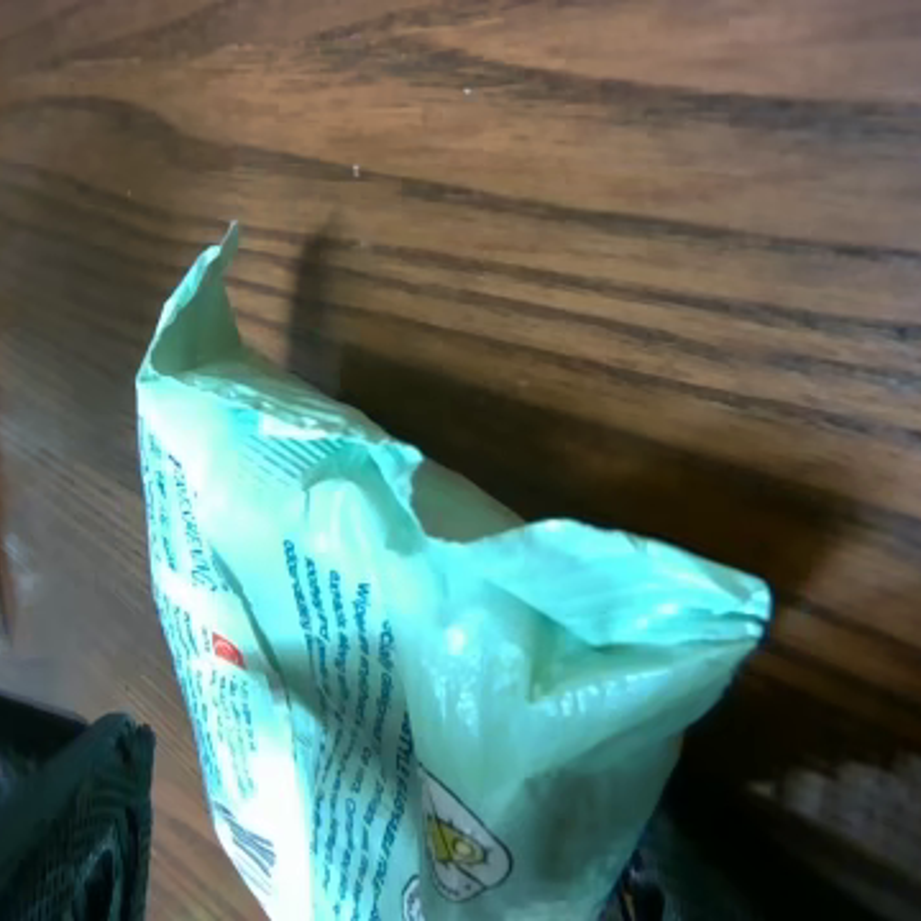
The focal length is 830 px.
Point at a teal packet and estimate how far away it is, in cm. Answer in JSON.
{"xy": [456, 663], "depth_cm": 6.9}
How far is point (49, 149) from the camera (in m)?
0.157
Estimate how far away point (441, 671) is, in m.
0.070
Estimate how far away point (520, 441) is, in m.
0.094
